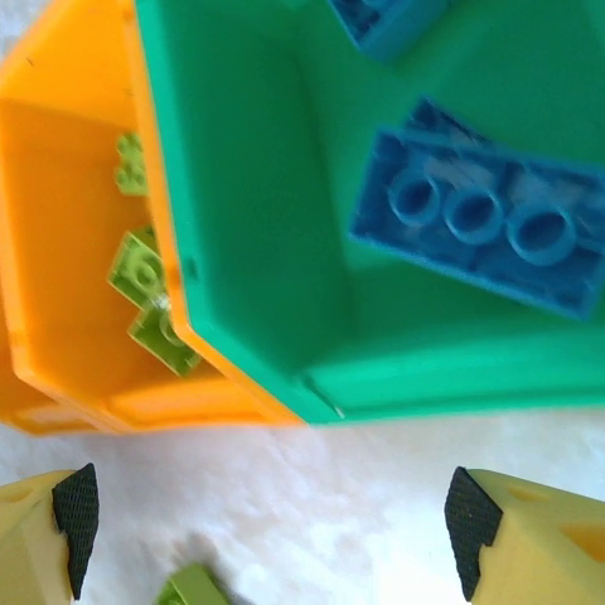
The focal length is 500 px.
(1) Is the blue lego at (494, 224) lost if only the right half of the frame is kept?
(A) yes (B) no
Solution: B
(2) Where should a robot be, right or left of the blue lego at (494, 224), to pull it away from the side edge of the picture it's nearest?
(A) right (B) left
Solution: B
